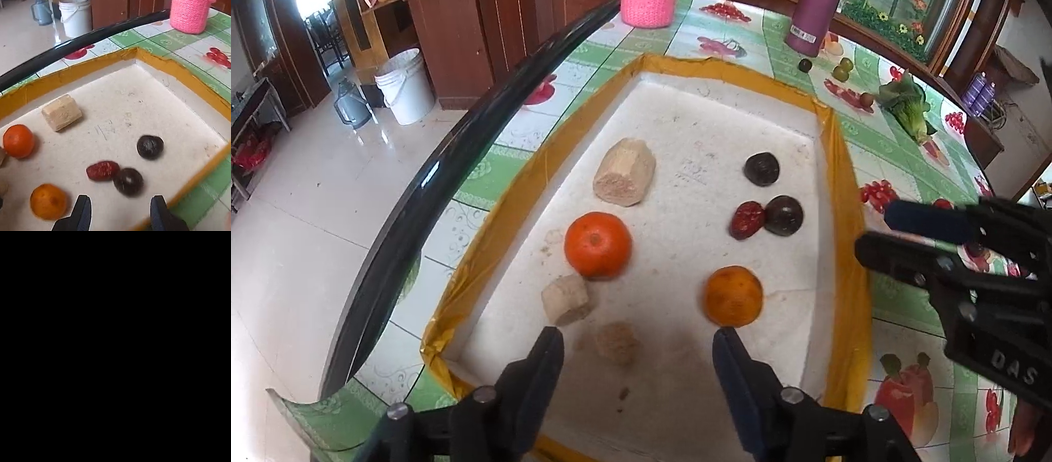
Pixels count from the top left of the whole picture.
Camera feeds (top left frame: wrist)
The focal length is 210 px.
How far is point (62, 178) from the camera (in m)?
0.197
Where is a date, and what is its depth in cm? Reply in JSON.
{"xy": [103, 171], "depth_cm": 18.7}
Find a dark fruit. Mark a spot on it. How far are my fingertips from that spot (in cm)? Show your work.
Where the fingertips would meet: pixel (120, 204), depth ≈ 12.9 cm
Dark fruit: pixel (128, 181), depth ≈ 17.5 cm
Ahead = object depth - fingertip depth = 17.5 - 12.9 = 4.6 cm
Right of the fingertips ≈ 0.7 cm
Down from the fingertips ≈ -0.7 cm
Total distance = √(ahead² + right² + down²) = √(4.6² + 0.7² + (-0.7)²) = 4.7 cm
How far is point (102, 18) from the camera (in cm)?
146.1
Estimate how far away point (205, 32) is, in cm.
37.4
